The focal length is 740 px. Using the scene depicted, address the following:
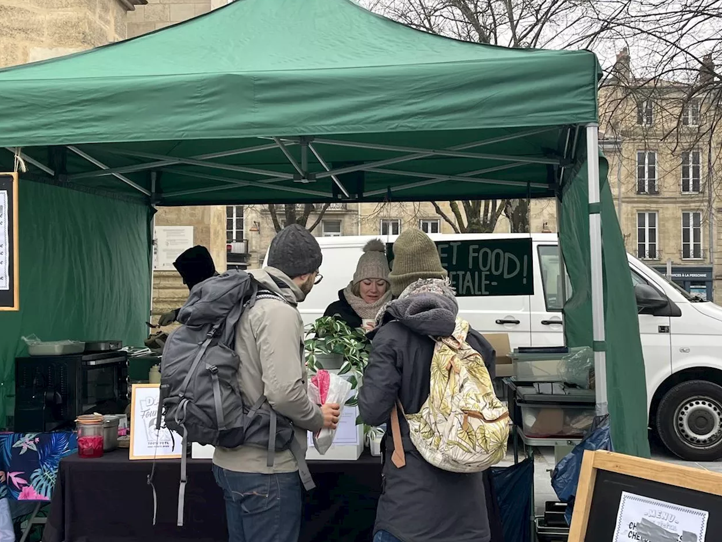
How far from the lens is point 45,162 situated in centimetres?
510

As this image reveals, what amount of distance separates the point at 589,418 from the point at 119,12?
753cm

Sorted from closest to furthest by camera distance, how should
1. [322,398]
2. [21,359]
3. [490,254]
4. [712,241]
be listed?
1. [322,398]
2. [21,359]
3. [490,254]
4. [712,241]

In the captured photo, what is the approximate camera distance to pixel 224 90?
132 inches

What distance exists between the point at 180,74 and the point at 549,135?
2.43 m

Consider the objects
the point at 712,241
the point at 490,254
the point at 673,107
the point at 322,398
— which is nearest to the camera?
the point at 322,398

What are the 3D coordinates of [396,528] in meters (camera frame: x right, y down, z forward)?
(0.12, 0.90, 2.59)

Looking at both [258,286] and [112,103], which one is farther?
[112,103]

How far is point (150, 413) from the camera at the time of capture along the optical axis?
376 cm

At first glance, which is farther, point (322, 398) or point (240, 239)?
point (240, 239)

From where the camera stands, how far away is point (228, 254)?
4068 cm

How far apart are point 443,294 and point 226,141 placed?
299 centimetres

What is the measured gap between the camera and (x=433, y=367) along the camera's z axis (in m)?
2.60

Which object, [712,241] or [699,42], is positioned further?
[712,241]

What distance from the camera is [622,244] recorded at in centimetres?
350

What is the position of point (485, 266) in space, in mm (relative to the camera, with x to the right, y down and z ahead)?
(1076, -43, 6410)

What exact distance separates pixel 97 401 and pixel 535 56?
3.24 meters

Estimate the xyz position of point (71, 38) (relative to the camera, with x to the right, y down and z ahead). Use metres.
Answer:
(-3.03, -2.43, 7.79)

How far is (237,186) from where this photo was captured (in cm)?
637

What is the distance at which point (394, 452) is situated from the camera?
2.66m

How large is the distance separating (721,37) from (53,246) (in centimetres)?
845

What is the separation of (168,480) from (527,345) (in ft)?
16.5

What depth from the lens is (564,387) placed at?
3992 millimetres
